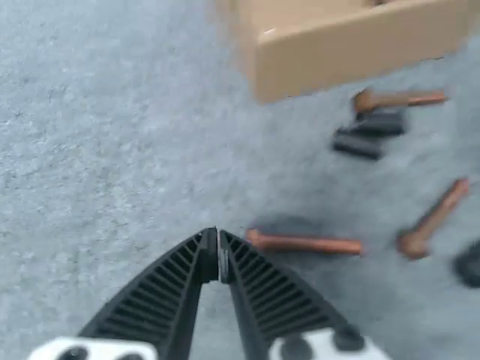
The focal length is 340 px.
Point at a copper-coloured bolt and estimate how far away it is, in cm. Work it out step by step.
Position in the image: (367, 101)
Endpoints: (353, 102), (442, 90)
Size in the image = sqrt((442 - 353)**2 + (102 - 90)**2) = 90 px
True size ~ 7.4 cm
Distance = focal length * true size / size in the image = 340 * 7.4 / 90 = 28.0 cm
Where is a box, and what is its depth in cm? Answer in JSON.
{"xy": [298, 46], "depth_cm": 23.0}
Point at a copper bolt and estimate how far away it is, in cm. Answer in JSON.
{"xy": [412, 241], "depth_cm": 20.8}
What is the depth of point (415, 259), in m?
0.216
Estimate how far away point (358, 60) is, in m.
0.261
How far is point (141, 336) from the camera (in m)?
0.080
